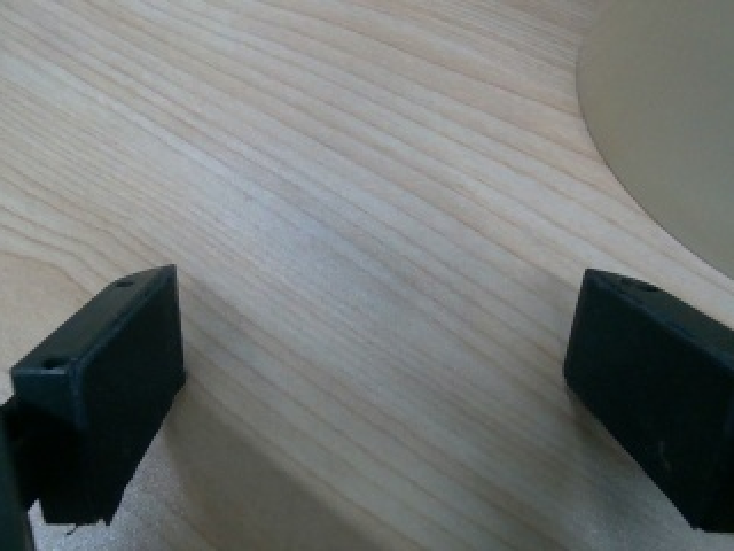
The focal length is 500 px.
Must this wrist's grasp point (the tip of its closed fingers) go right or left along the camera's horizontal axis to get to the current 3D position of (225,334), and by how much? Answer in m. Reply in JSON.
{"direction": "left", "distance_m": 0.029}

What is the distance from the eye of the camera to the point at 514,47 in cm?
15.2

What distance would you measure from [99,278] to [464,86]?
0.357ft

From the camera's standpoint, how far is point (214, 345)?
102 millimetres

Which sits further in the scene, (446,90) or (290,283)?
(446,90)

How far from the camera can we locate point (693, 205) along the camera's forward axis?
0.391 feet

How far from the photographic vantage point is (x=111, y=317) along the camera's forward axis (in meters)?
0.067

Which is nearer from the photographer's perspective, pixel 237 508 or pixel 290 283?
pixel 237 508

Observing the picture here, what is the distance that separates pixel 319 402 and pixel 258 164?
0.063m

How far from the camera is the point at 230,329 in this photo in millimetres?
104

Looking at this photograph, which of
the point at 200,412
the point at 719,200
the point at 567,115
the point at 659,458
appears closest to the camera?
the point at 659,458

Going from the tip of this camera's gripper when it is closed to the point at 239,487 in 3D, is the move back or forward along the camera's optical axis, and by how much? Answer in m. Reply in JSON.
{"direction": "back", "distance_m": 0.023}

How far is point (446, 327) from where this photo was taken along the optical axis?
10.8 cm

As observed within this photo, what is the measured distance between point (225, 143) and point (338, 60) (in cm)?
4.3

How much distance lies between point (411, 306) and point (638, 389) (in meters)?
0.046

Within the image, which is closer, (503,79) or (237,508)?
(237,508)

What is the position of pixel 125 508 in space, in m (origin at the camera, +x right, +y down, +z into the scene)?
(-0.044, 0.042, 0.087)

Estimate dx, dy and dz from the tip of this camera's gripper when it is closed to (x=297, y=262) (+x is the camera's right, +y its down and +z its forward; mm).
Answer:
(-15, -9, 0)

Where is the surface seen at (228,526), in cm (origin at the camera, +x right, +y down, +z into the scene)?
(-2.5, 4.5, 8.7)

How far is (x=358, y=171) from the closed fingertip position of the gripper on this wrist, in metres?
0.036

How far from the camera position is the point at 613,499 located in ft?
0.312

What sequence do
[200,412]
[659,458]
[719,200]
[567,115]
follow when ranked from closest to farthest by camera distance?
1. [659,458]
2. [200,412]
3. [719,200]
4. [567,115]

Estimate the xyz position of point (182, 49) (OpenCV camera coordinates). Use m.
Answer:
(-0.055, -0.067, 0.143)

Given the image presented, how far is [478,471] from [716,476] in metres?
0.039

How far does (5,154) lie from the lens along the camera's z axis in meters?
0.121

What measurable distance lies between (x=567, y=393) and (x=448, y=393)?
0.024 m

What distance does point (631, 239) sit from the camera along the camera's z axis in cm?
12.2
